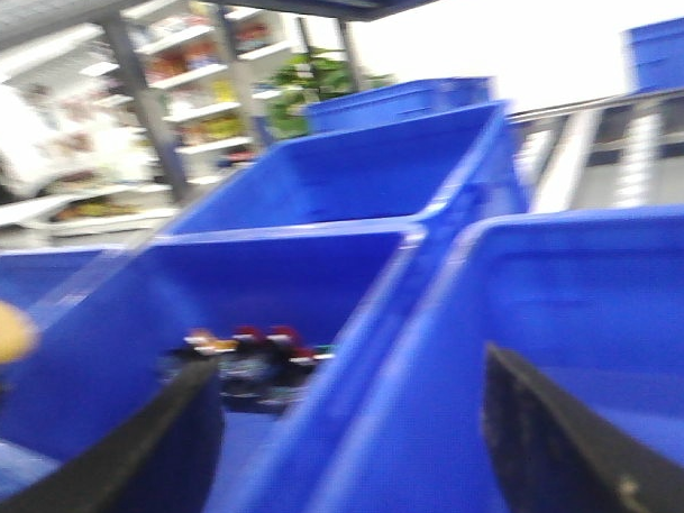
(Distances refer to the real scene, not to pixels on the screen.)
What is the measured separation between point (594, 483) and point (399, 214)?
33.36 inches

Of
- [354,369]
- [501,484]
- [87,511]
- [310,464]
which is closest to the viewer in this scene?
[87,511]

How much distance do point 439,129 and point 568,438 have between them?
29.57 inches

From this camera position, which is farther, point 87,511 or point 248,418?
point 248,418

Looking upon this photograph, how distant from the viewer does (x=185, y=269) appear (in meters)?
0.735

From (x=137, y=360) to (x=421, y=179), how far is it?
482 millimetres

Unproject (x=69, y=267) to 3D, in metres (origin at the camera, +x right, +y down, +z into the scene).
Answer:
(-0.417, 0.017, 0.851)

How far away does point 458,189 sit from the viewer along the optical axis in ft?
1.811

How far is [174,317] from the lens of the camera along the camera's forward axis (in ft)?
2.521

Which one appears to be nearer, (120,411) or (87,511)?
(87,511)

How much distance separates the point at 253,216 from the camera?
0.900 meters

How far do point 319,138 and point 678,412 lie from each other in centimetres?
64.5

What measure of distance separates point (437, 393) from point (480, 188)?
28.2 cm

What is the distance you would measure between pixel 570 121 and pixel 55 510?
3.595ft

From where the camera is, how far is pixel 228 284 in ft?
2.313

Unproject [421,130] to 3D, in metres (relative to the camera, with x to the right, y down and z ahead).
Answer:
(0.117, -0.185, 0.809)

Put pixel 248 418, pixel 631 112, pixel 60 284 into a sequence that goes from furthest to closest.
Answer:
pixel 631 112 > pixel 60 284 > pixel 248 418

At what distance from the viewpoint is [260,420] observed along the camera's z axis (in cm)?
60.4

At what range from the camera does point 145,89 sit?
4.348 feet

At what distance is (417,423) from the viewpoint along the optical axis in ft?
1.148

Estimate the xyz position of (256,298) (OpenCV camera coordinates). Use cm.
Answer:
(-10.7, 5.2, 69.2)

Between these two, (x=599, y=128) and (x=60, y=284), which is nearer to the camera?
(x=60, y=284)

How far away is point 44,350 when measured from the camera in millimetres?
635
